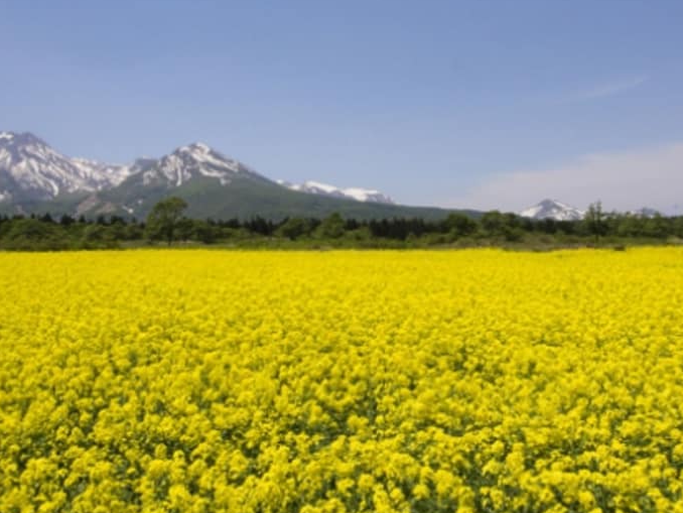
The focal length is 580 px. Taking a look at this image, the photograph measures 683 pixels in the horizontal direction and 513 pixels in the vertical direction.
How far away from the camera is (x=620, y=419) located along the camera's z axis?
26.9 ft

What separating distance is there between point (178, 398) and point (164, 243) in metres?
65.0

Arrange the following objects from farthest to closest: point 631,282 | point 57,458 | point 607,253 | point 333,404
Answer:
point 607,253
point 631,282
point 333,404
point 57,458

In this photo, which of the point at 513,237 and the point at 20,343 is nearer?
the point at 20,343

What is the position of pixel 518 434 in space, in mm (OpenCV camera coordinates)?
(2346, 2286, 7858)

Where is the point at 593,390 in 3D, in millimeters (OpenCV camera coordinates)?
(3816, 1971, 8824)

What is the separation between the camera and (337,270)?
26.3 meters

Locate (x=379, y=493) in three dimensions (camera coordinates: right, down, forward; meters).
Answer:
(0.40, 2.23, 5.97)

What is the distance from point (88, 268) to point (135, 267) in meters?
2.02

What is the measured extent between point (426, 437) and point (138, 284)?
1636 centimetres

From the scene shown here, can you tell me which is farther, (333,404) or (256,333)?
(256,333)

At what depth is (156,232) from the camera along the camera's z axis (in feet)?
256

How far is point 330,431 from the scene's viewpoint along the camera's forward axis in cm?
881

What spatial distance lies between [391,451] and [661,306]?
1103cm

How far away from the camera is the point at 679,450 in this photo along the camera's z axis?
22.2ft

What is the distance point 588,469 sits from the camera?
655cm

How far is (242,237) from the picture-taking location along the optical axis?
81.1m

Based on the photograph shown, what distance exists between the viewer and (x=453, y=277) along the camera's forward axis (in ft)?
75.4

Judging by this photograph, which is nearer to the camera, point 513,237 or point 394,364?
point 394,364

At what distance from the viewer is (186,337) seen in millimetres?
13215

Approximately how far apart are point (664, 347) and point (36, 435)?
11.0 metres

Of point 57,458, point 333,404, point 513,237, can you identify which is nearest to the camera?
point 57,458

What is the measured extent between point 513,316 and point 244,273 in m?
13.9
